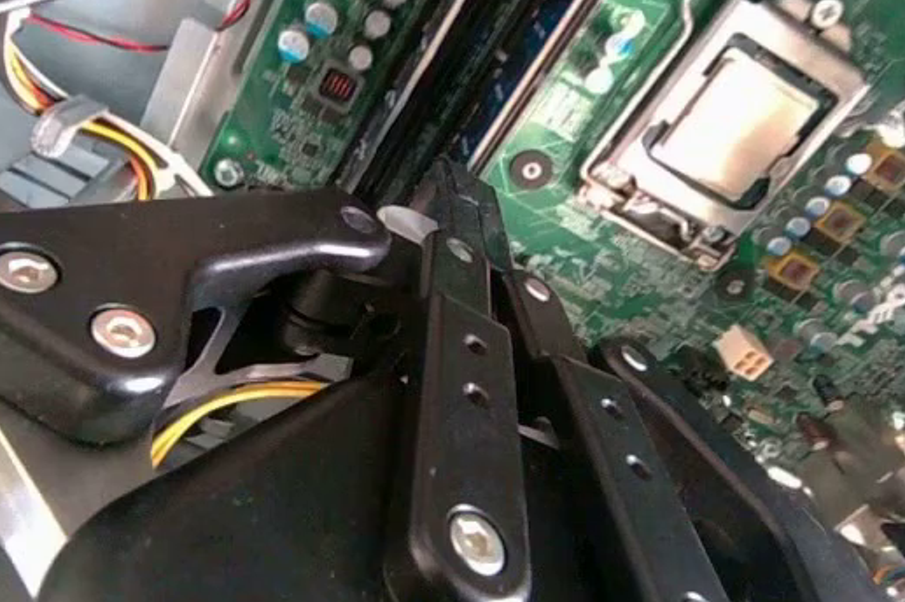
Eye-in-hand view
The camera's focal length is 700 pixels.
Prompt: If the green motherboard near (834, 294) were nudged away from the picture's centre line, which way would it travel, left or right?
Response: Right

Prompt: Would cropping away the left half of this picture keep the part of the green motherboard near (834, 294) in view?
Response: Yes

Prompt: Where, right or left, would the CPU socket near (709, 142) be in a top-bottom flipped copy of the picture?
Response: Right

